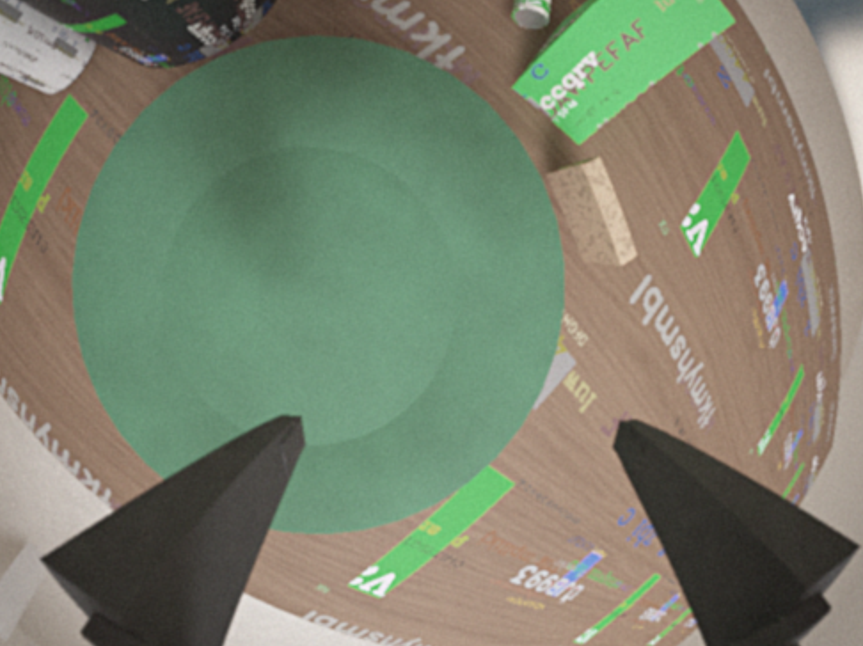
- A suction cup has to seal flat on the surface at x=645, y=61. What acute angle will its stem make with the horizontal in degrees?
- 37 degrees
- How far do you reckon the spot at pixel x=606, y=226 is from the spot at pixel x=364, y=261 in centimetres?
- 12 centimeters
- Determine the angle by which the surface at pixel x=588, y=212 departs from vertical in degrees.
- 0 degrees
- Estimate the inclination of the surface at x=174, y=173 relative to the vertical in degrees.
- 75 degrees
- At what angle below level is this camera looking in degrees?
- 73 degrees
